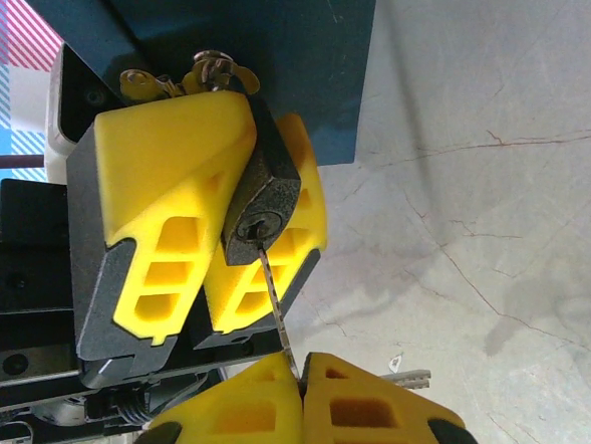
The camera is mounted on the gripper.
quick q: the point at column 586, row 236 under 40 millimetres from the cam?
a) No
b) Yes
a

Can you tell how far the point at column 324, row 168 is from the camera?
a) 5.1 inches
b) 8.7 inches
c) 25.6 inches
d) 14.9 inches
b

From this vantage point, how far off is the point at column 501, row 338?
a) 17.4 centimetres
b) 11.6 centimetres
b

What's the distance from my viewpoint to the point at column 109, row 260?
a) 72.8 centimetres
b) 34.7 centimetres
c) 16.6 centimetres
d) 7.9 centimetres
d

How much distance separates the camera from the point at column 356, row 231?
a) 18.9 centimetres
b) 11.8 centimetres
a

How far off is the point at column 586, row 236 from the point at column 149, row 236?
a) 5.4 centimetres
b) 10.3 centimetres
b

